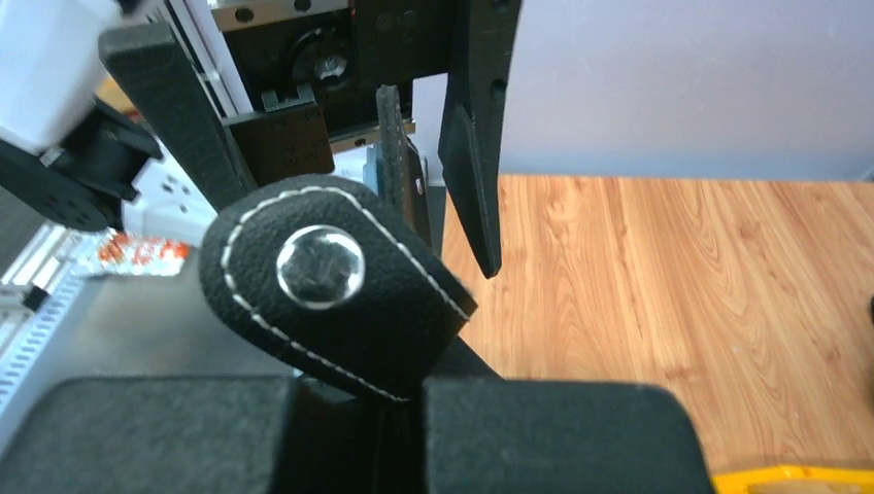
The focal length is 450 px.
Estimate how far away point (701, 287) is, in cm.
56.8
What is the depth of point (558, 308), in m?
0.561
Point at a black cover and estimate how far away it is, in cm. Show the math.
Pixel: (368, 345)
Edges: (280, 358), (387, 204)
Apparent size = √((387 − 280)² + (358 − 204)²) = 188 px
Physical size ≈ 2.3 cm
Depth = focal length × physical size / apparent size = 450 × 2.3 / 188 = 5.5 cm
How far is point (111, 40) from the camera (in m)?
0.127
